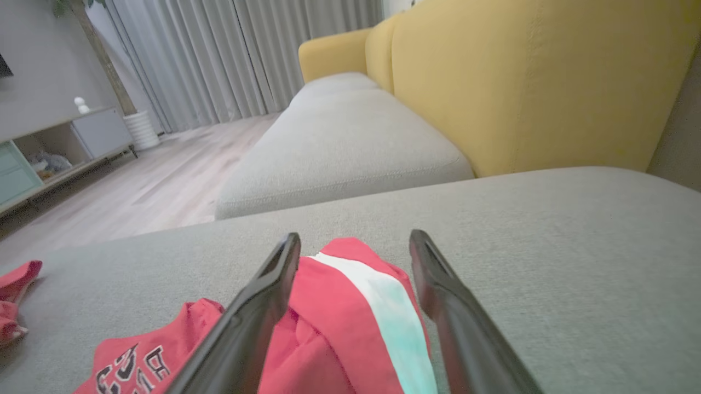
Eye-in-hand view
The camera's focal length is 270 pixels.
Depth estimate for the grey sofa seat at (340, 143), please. roughly 0.652 m
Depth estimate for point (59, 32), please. roughly 2.228 m
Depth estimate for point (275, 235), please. roughly 0.329 m
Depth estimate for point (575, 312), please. roughly 0.183 m
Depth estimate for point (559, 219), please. roughly 0.272 m
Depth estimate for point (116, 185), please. roughly 1.970 m
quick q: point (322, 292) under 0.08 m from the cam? no
